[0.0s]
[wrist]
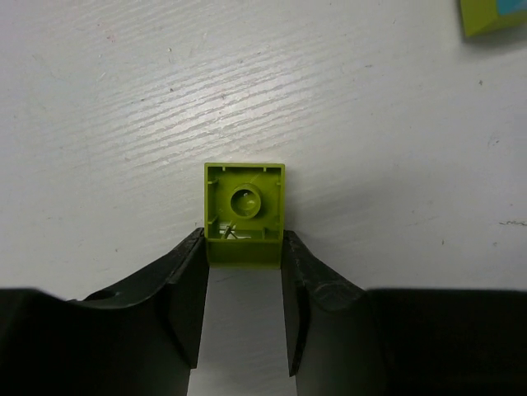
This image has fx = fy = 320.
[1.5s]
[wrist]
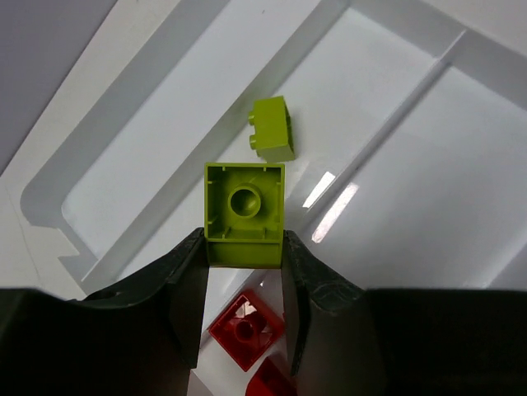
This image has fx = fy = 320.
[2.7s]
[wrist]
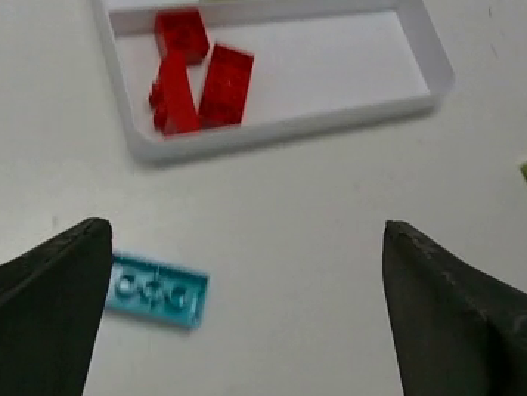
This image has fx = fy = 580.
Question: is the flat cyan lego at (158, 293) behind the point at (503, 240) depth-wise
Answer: no

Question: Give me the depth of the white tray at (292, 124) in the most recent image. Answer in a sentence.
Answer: Its depth is about 41.7 centimeters.

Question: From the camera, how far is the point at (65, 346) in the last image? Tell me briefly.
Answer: About 11.9 centimeters.

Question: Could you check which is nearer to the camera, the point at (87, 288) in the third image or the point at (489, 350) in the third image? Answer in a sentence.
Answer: The point at (489, 350) in the third image is closer.

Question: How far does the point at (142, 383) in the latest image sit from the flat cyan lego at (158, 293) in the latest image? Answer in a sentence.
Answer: I get 5.5 centimeters.

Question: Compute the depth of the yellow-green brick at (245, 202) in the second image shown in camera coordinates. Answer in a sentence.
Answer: Its depth is about 14.1 centimeters.

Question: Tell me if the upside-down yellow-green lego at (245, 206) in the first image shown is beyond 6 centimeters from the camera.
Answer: yes

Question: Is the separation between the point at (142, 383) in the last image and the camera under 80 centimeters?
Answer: yes

